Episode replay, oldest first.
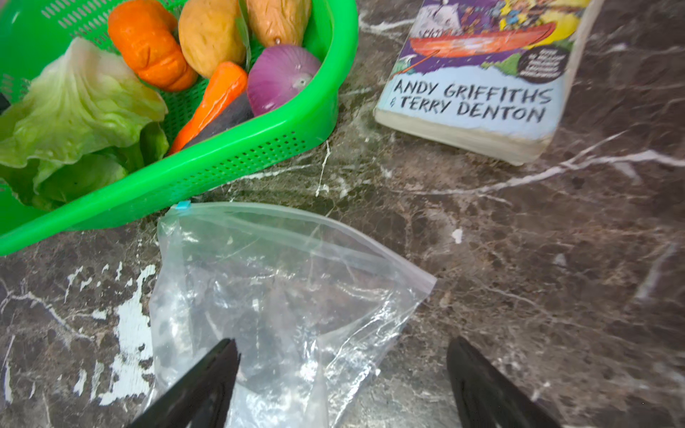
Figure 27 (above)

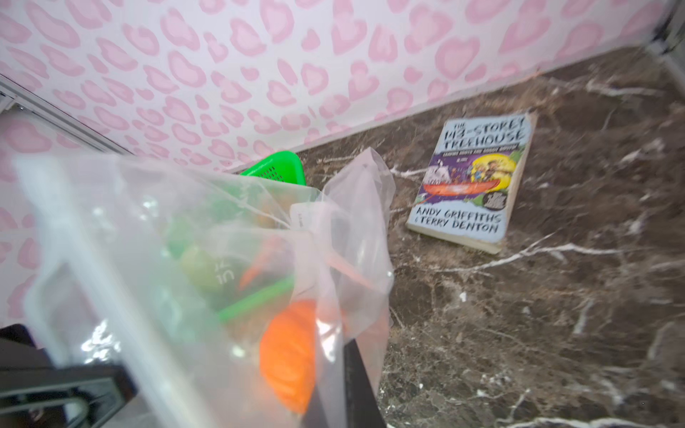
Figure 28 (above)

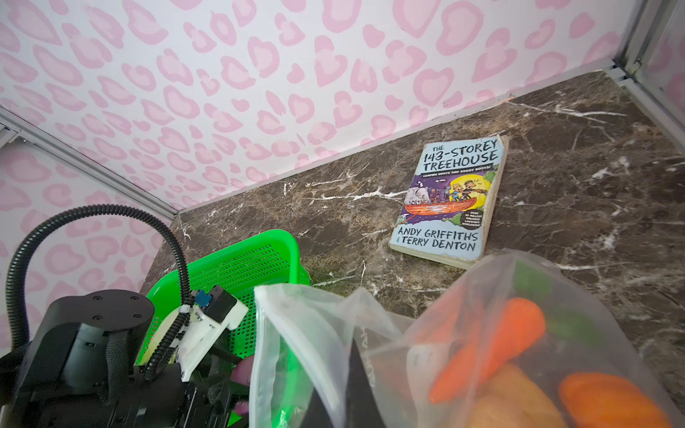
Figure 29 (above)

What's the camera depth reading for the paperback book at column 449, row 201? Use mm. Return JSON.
{"estimate_mm": 362}
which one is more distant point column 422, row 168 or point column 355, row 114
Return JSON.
{"estimate": "point column 355, row 114"}
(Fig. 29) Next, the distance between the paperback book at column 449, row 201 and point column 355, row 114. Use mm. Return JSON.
{"estimate_mm": 280}
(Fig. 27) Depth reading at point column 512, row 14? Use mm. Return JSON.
{"estimate_mm": 188}
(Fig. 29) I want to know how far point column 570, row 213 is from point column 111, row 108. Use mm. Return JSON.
{"estimate_mm": 884}
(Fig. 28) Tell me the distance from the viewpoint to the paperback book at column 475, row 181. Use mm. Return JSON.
{"estimate_mm": 353}
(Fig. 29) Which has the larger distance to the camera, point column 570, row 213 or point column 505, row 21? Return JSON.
{"estimate": "point column 505, row 21"}
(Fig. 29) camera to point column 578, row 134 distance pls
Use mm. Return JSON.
{"estimate_mm": 350}
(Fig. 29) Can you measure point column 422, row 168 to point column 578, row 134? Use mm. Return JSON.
{"estimate_mm": 218}
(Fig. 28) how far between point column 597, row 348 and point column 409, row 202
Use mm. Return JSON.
{"estimate_mm": 270}
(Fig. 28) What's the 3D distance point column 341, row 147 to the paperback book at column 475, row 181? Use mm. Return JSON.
{"estimate_mm": 292}
